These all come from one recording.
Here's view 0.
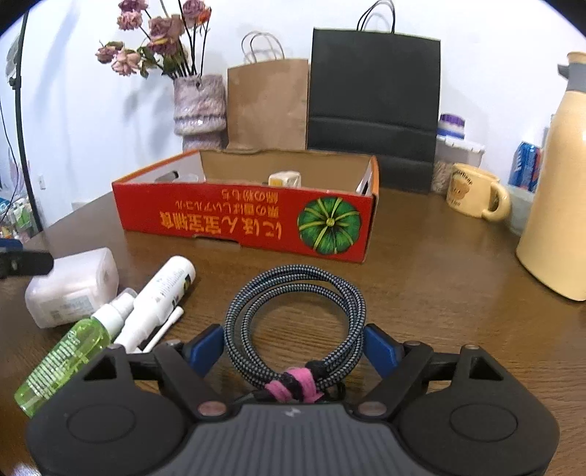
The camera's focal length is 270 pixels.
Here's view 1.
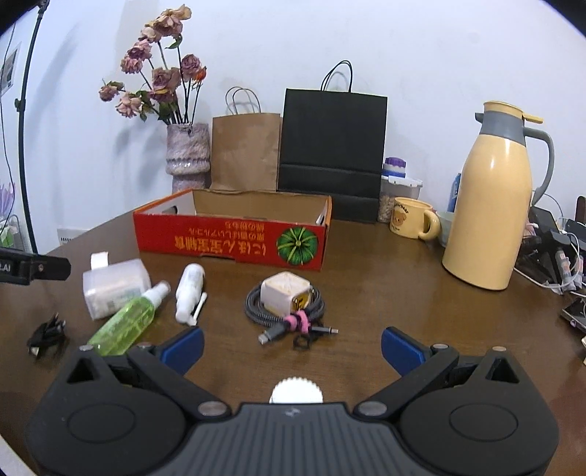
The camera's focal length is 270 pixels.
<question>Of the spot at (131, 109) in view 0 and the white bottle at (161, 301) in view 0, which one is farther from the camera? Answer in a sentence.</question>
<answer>The spot at (131, 109) in view 0 lies farther out.</answer>
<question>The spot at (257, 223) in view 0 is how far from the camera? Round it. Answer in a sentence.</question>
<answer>That's 27 cm.</answer>
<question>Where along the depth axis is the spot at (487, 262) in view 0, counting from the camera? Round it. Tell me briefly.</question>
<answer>Estimated at 27 cm.</answer>
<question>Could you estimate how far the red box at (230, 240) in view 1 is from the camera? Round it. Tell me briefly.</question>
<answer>Maybe 40 cm.</answer>
